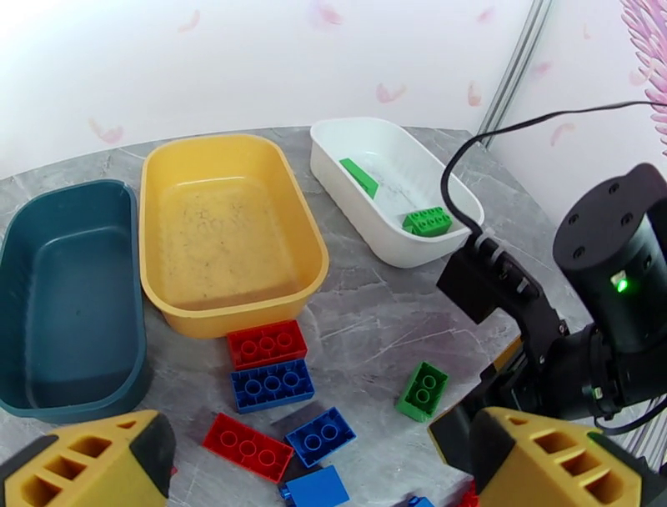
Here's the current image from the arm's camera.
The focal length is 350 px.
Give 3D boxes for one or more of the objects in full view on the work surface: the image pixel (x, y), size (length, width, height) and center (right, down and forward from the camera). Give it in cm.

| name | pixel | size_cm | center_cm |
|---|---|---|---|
| blue toy brick | [288, 382] | [6.5, 3.7, 2.3] | [-5.0, 11.1, 27.3] |
| red toy brick | [285, 341] | [6.6, 3.7, 2.3] | [-5.7, 8.3, 29.5] |
| yellow plastic bin | [230, 240] | [24.3, 16.4, 6.5] | [-11.3, -2.9, 34.7] |

